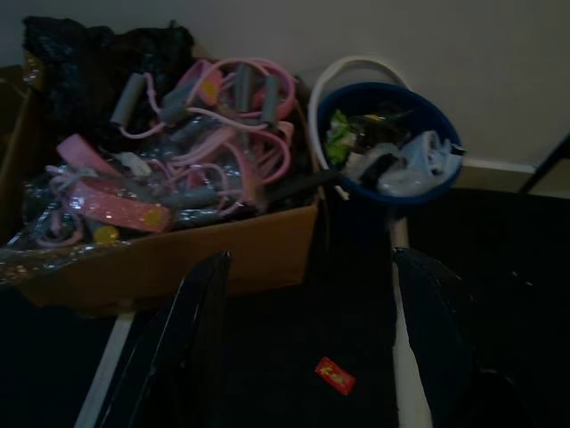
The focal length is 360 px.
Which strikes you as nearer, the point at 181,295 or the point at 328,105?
the point at 181,295

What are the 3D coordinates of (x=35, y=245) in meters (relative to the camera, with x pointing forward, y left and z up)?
(0.541, 0.371, -0.055)

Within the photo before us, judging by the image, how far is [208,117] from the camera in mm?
638

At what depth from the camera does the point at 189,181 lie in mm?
622

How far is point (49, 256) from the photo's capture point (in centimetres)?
52.3

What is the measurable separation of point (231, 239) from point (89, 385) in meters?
0.465

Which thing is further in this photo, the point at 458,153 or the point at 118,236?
the point at 458,153

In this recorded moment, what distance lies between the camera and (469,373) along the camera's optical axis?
0.067m

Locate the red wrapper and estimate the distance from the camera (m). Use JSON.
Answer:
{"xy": [335, 375], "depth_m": 0.781}

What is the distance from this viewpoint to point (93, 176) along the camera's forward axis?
21.09 inches

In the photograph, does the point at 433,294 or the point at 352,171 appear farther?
the point at 352,171

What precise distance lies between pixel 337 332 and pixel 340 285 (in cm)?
11.4

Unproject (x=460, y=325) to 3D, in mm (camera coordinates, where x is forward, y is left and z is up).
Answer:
(73, -35, -23)

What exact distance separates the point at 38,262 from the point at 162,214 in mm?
181

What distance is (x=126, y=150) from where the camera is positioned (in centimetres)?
66.7

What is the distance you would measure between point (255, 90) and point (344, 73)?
0.224m

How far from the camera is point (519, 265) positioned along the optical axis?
3.117ft

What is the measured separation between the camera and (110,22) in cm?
77.7
